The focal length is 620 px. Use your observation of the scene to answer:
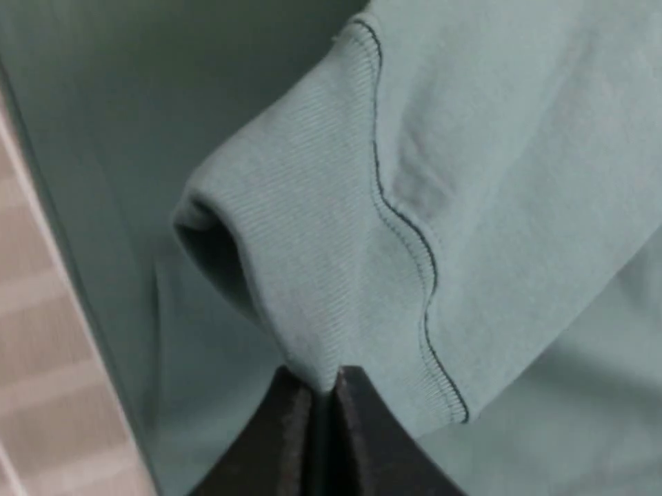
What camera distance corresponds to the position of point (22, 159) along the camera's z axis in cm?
22.1

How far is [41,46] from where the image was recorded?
216mm

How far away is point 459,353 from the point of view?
0.158 meters

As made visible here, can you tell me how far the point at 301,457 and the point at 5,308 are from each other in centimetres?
18.3

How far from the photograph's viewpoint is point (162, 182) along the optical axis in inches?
9.07

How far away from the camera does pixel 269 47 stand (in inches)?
9.18

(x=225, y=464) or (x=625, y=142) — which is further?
(x=625, y=142)

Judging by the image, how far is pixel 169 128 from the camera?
22.8 centimetres

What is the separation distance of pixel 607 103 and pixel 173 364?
0.174 meters

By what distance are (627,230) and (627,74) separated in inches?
1.62

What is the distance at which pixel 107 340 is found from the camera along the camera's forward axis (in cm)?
23.5

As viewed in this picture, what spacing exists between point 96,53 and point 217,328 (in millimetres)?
111

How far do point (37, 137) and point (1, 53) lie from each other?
30mm

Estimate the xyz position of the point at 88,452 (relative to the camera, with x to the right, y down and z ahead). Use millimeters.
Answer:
(-94, 80, 239)

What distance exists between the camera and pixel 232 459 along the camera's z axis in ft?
0.268

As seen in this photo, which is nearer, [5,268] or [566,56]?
[566,56]

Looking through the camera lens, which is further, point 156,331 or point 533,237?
point 156,331

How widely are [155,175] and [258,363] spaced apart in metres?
0.084

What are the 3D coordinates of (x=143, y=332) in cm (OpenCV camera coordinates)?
(-7.2, 3.3, 23.7)

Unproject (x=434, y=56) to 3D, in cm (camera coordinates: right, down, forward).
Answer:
(2.5, -4.6, 15.2)

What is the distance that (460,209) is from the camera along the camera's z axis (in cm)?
15.5

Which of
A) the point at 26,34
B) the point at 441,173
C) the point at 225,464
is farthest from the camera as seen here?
the point at 26,34

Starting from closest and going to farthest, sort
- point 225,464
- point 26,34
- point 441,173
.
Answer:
point 225,464 < point 441,173 < point 26,34
